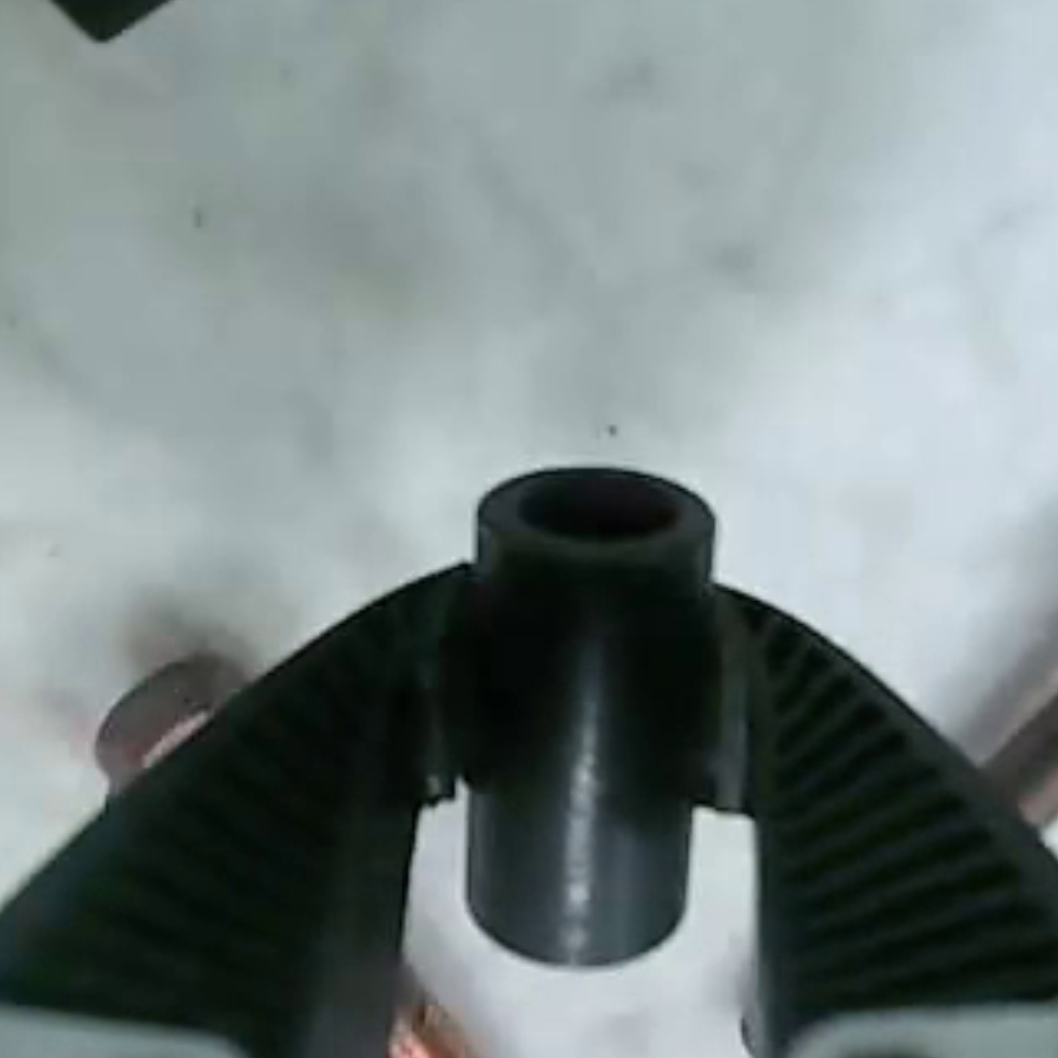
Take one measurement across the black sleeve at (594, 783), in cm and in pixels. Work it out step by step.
Physical size ~ 3.9 cm
Opposite edges: (594, 469), (594, 967)
Apparent size = 967 - 469 = 498 px
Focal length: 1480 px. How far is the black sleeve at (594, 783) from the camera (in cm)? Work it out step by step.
Distance = focal length * physical size / apparent size = 1480 * 3.9 / 498 = 11.6 cm
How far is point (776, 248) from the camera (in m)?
0.139
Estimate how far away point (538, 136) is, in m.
0.132
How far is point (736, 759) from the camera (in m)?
0.109
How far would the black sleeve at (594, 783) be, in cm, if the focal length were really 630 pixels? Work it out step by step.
Distance = focal length * physical size / apparent size = 630 * 3.9 / 498 = 4.9 cm
